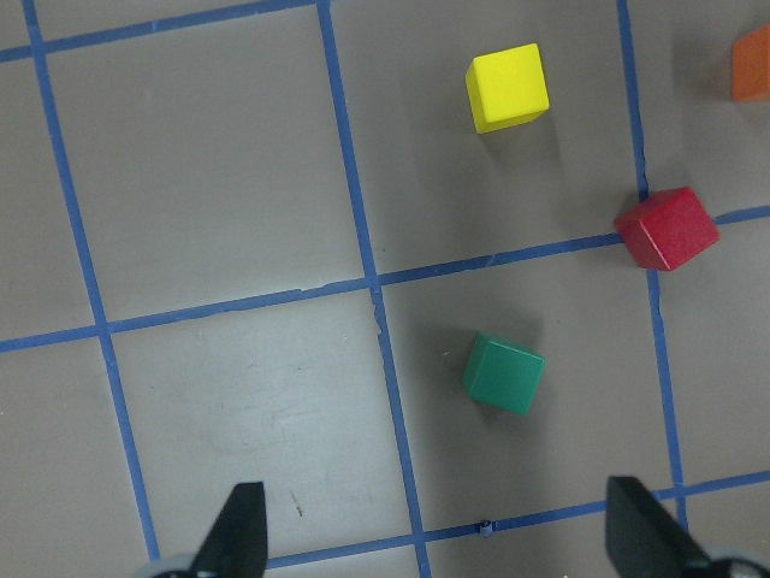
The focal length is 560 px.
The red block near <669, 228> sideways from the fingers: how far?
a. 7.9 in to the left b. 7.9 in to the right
b. 7.9 in to the right
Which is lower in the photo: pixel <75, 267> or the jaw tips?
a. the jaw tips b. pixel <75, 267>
a. the jaw tips
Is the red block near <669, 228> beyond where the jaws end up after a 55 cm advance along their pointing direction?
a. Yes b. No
b. No
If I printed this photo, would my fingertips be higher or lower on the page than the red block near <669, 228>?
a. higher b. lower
b. lower
